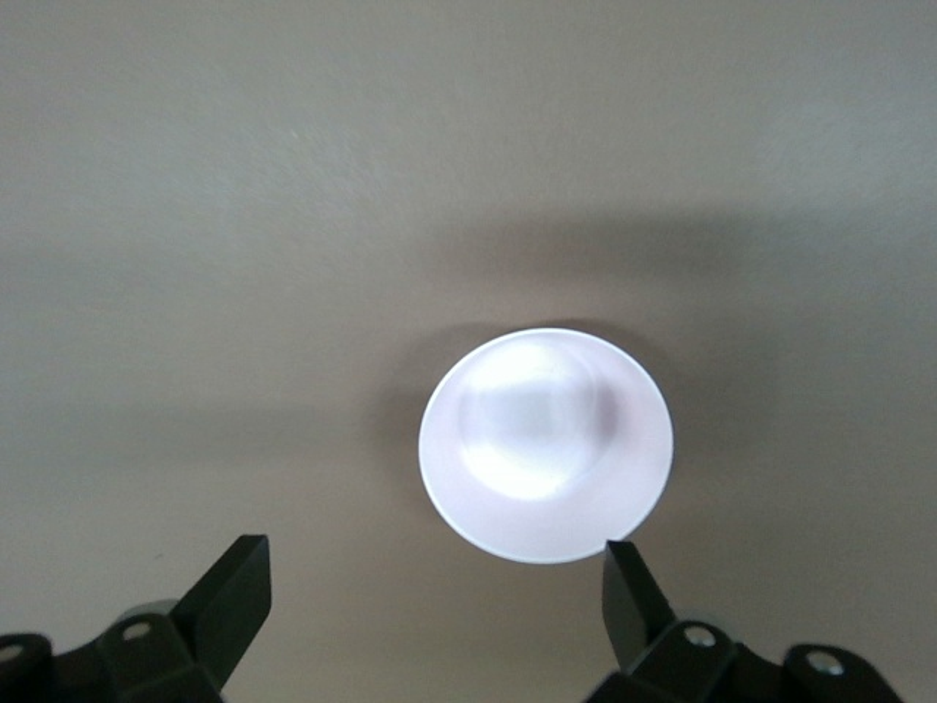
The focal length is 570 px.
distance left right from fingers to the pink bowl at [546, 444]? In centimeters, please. Right by 5.0 cm
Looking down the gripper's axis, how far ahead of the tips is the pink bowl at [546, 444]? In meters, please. 0.145 m
